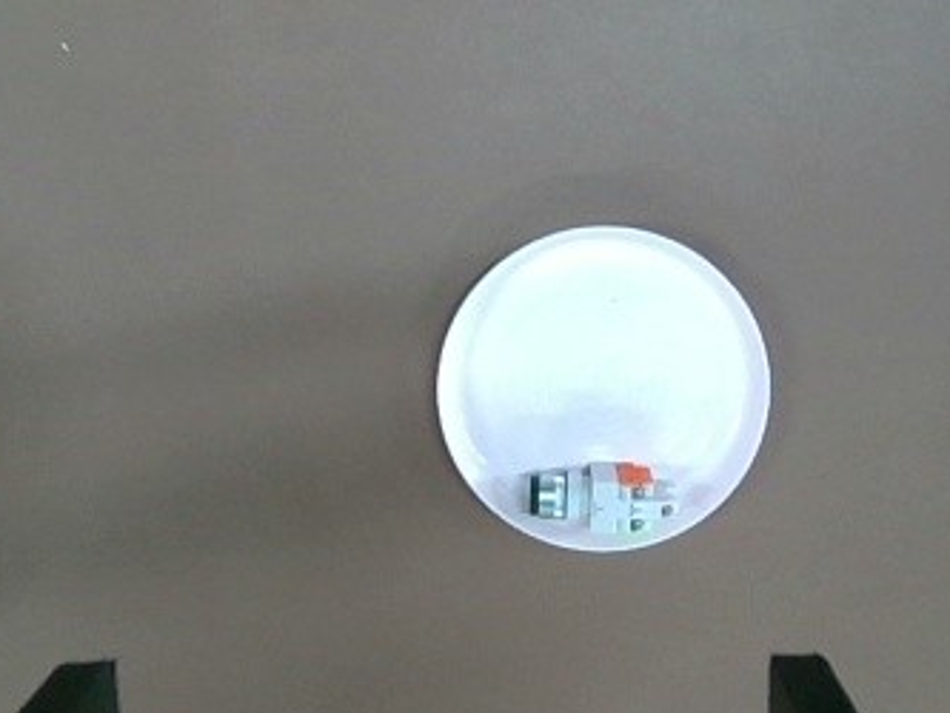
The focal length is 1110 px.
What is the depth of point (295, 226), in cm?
62.5
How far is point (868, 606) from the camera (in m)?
0.645
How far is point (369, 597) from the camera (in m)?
0.650
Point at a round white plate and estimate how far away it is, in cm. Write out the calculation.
Location: (609, 346)
Opposite edges: (437, 389), (768, 389)
Span in pixels = 768 − 437 = 331 px
True span ≈ 18.6 cm
Depth = focal length × true span ÷ span in pixels = 1110 × 18.6 ÷ 331 = 62.4 cm
